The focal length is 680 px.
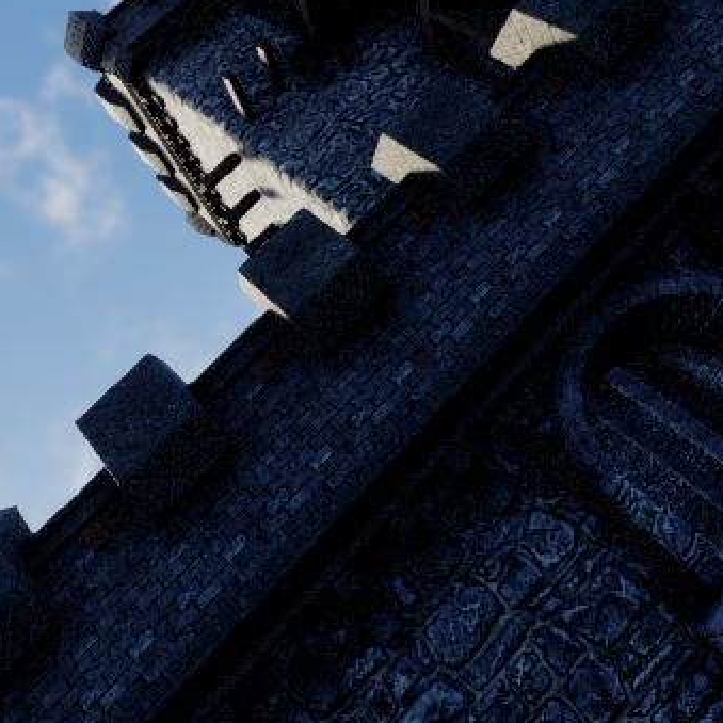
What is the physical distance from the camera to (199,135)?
20329 millimetres

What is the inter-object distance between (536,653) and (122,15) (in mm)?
20994

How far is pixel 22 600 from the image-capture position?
326 inches

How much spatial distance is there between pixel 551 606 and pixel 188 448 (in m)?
4.58

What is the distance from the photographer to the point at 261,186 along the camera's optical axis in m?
19.5

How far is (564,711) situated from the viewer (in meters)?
7.79

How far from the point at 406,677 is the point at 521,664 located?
1260mm

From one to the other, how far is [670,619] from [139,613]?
19.5 ft

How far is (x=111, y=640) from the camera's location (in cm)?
837

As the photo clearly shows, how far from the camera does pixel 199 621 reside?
27.1ft

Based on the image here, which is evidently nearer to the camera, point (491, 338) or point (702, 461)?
point (491, 338)

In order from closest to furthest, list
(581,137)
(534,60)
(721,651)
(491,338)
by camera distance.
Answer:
1. (721,651)
2. (491,338)
3. (581,137)
4. (534,60)

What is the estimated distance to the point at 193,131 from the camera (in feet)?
67.3

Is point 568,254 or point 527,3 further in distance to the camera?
point 527,3

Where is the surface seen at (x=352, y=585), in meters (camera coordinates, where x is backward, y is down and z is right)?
(-8.25, 2.53, -0.13)

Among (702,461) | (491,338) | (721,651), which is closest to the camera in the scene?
(721,651)

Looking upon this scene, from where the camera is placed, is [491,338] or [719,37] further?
[719,37]

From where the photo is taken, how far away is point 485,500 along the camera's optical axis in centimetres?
858

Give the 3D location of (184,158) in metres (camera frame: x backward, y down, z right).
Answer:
(-23.13, -7.24, -6.31)

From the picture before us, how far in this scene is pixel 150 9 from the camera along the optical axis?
65.8 feet

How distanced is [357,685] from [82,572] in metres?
3.64

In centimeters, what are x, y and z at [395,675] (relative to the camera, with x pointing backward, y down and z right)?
(-817, 344, 34)

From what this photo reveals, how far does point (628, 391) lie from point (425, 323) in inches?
322
